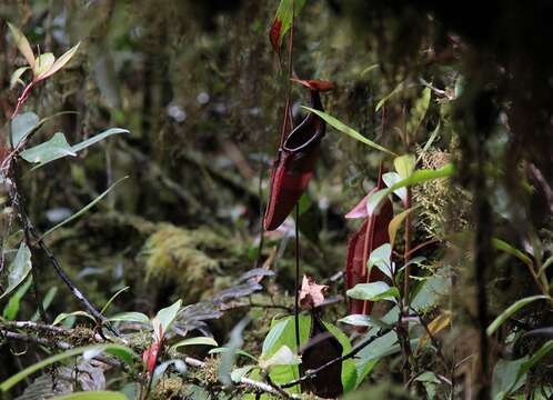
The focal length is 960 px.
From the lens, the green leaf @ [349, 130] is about 95.8 cm away.
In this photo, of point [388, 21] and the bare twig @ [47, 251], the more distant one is the bare twig @ [47, 251].
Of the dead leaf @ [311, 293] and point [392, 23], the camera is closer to point [392, 23].
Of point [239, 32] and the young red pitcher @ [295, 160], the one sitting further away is point [239, 32].
